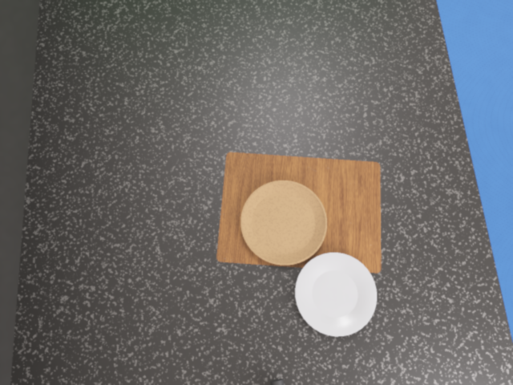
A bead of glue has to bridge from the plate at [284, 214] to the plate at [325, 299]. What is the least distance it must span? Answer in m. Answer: 0.008 meters.
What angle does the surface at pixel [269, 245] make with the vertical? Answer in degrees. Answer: 90°.
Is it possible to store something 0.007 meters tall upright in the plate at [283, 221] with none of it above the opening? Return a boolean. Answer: True
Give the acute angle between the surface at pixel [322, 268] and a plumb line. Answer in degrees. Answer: 70°.
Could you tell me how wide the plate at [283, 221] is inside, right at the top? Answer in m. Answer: 0.209 meters.
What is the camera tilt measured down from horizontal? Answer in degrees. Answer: 74°.
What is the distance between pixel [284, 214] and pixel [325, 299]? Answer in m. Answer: 0.232 meters.
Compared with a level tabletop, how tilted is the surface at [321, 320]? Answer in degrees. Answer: 20°.
